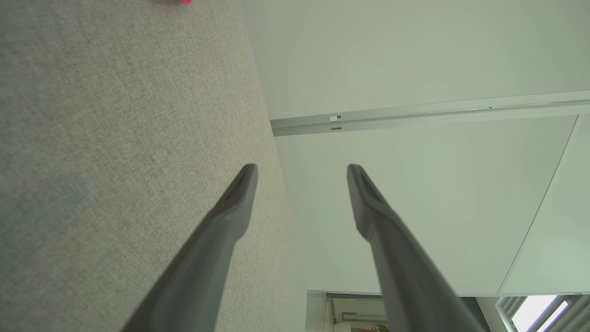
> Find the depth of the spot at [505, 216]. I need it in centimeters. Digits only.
82.2
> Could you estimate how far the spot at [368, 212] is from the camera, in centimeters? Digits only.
8.3
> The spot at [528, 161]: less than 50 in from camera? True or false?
true
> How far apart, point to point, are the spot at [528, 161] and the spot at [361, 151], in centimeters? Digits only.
54.1
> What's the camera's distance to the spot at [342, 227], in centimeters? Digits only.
98.8
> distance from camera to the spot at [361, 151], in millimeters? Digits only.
794
